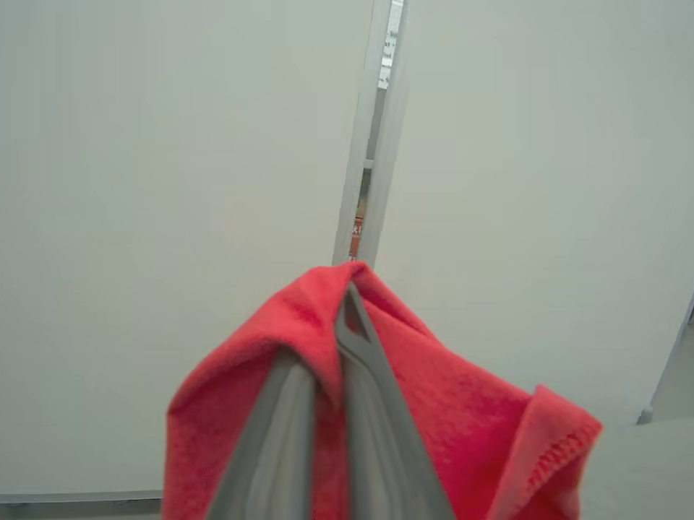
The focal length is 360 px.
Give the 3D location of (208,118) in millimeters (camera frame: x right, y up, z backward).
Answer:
(-214, 221, -530)

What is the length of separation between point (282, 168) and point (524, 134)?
47.3cm

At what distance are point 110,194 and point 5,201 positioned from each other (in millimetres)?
146

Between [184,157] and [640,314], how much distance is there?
3.602ft

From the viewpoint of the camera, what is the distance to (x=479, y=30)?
0.628 meters

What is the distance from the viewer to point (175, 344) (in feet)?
1.951

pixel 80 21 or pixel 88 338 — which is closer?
pixel 80 21

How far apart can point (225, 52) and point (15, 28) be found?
278mm

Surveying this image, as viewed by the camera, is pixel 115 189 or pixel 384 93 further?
pixel 384 93

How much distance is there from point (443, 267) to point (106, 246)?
1.985 feet

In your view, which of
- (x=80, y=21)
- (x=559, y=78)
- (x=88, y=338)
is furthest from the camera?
(x=559, y=78)

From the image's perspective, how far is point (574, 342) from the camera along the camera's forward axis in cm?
87.6

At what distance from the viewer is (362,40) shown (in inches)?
22.84

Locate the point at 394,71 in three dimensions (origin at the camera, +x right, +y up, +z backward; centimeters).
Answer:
(8.1, 32.2, -60.5)

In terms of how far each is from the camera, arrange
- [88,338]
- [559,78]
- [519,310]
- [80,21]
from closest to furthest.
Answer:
[80,21], [88,338], [559,78], [519,310]

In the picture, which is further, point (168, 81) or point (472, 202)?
point (472, 202)

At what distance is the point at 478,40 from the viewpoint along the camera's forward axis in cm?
63.2

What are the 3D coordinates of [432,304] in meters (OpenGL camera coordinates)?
(0.174, -0.091, -0.738)

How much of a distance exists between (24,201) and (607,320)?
1200 mm

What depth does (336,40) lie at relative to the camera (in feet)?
1.857

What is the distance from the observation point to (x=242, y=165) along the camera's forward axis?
0.565 meters

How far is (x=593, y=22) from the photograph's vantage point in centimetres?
68.9

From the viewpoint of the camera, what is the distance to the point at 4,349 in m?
0.507
